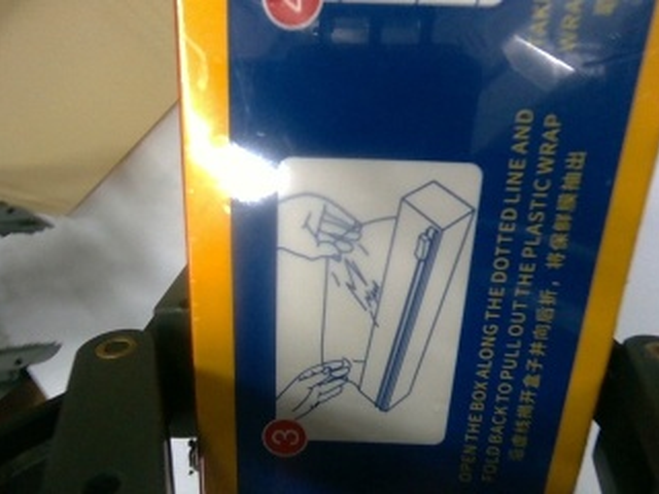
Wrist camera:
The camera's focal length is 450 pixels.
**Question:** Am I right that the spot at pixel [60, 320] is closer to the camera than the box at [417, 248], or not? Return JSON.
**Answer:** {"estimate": false}

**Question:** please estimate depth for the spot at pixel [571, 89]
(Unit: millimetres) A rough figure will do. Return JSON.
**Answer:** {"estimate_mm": 59}

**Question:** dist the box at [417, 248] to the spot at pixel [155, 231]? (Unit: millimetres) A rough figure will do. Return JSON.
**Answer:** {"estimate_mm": 291}

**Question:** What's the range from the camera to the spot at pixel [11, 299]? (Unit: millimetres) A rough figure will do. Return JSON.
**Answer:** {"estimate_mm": 340}

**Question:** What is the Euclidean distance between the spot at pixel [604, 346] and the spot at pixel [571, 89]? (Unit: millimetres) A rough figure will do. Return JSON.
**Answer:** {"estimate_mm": 39}

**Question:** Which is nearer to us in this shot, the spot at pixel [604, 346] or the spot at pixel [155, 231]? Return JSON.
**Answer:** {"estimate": "spot at pixel [604, 346]"}

